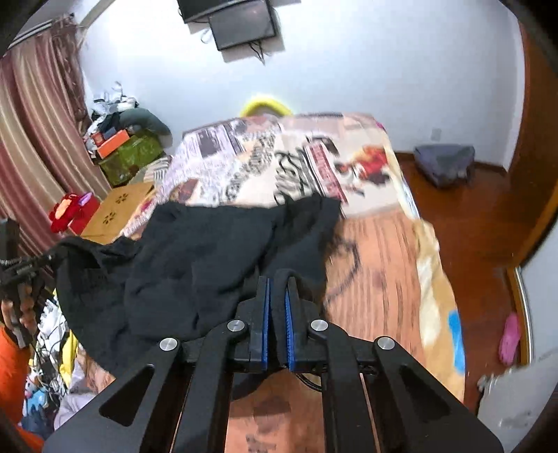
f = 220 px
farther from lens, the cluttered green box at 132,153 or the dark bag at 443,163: The cluttered green box.
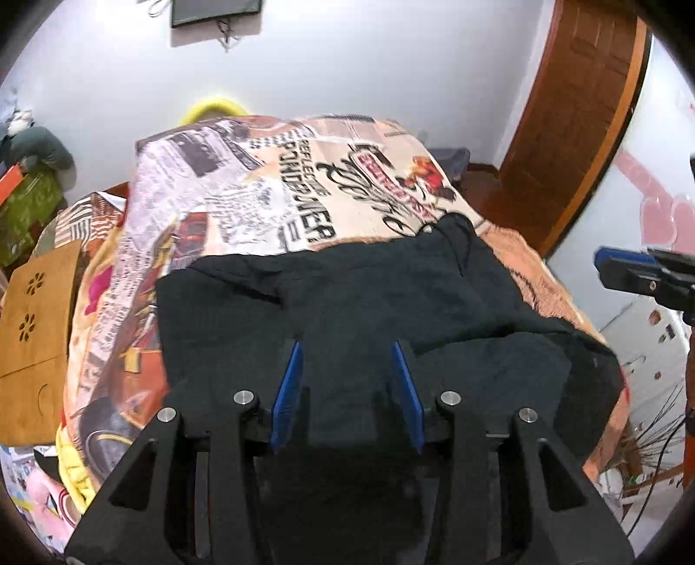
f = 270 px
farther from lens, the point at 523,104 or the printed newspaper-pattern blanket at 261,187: The point at 523,104.
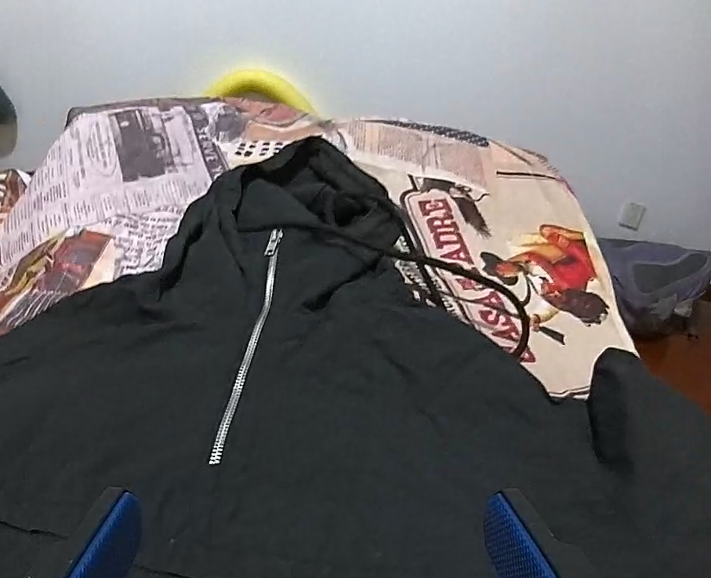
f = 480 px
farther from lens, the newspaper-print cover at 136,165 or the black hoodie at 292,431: The newspaper-print cover.
